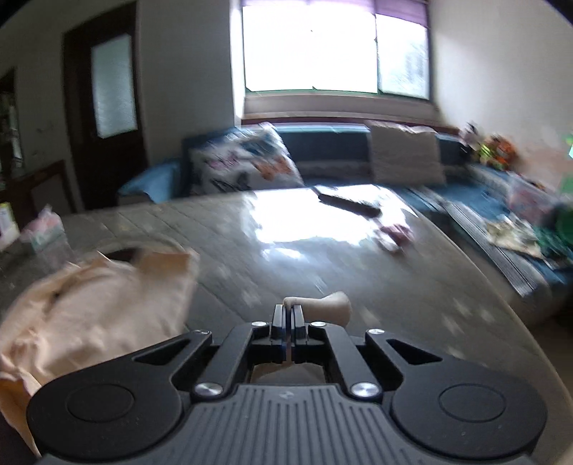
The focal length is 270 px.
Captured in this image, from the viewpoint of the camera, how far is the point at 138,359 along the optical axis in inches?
2.60

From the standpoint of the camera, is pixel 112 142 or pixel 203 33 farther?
pixel 112 142

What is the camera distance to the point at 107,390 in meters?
0.048

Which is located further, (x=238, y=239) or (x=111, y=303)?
(x=238, y=239)

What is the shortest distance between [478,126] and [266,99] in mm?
1973

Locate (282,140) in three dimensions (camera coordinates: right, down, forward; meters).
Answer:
(-0.034, -0.749, 1.755)

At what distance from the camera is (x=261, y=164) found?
1.554m

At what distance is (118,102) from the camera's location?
1867 millimetres

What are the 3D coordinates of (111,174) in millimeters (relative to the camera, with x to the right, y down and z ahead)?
(-1676, -698, 2051)

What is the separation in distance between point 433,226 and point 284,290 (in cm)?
32.8

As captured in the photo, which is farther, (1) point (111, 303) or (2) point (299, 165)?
(2) point (299, 165)

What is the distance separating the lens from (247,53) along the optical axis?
209.8 centimetres

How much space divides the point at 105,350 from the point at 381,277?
13.72 inches

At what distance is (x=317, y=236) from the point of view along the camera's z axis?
17.52 inches

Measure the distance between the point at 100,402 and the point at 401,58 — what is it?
125.92 inches

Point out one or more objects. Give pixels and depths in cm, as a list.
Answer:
- garment [100, 307]: 27.5 cm

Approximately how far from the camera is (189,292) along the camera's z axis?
1.060ft

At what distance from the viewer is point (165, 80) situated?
5.203 feet
